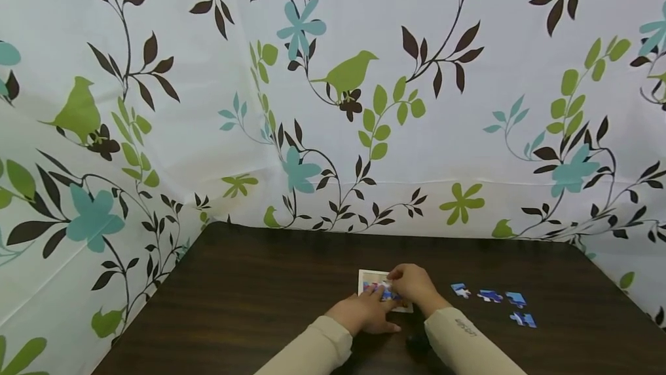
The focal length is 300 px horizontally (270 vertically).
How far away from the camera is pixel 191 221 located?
0.764m

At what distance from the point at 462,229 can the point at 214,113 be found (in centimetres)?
64.3

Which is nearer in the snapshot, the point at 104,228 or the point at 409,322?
the point at 104,228

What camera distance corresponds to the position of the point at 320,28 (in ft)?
1.562

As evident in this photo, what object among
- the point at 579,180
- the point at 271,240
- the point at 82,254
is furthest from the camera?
the point at 271,240

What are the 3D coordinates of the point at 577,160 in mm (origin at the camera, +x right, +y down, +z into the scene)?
(492, -62, 633)

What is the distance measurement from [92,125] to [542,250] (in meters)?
1.025

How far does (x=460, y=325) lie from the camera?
453mm

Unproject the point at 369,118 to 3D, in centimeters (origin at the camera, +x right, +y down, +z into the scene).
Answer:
(6.7, -14.2, 56.2)

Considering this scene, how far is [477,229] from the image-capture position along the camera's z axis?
30.04 inches

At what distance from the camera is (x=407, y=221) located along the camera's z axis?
2.441 feet

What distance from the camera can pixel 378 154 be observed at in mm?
609

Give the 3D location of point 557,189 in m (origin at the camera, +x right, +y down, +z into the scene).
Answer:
(0.474, 0.004, 0.663)

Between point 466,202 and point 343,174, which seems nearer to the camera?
point 343,174

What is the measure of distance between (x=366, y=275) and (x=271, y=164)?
364 millimetres

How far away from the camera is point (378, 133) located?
0.581 m

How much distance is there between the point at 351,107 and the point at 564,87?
0.364 metres

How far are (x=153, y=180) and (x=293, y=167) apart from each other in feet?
0.852

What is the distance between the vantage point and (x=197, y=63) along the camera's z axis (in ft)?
1.657

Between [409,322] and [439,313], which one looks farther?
[409,322]

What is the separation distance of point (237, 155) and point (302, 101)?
21.4 centimetres

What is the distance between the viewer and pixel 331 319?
46.1 cm

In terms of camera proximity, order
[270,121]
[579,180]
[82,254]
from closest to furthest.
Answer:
[82,254]
[270,121]
[579,180]
